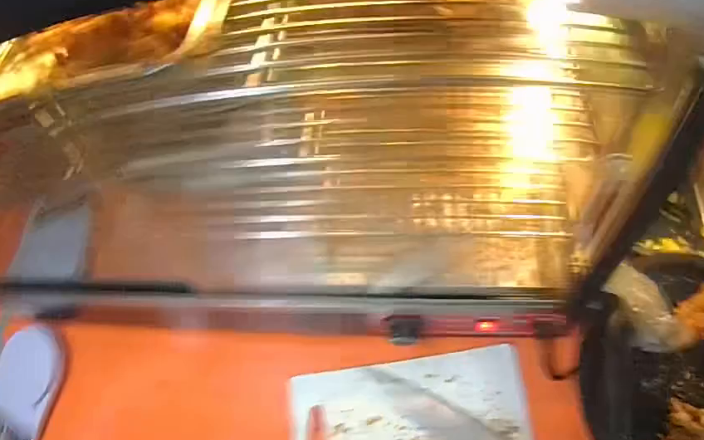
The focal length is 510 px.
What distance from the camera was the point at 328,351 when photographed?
708 mm

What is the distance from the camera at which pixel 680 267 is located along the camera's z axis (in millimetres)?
644

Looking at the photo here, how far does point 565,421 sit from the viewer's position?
1.807ft

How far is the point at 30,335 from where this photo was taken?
2.299 feet

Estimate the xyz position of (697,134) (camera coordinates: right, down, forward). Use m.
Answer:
(0.647, -0.181, 0.796)

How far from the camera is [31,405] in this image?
64.8cm

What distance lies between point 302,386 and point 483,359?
23.9cm

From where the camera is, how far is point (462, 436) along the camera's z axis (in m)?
0.577

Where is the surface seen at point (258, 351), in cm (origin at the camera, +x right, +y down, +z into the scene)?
(-13.5, 18.7, 70.7)

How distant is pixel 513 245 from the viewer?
0.593 metres

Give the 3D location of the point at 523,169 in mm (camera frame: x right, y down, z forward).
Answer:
(221, -69, 635)

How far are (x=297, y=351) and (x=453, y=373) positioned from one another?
22.5 cm

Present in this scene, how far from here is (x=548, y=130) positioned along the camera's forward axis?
2.135 ft

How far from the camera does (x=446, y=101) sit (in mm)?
691
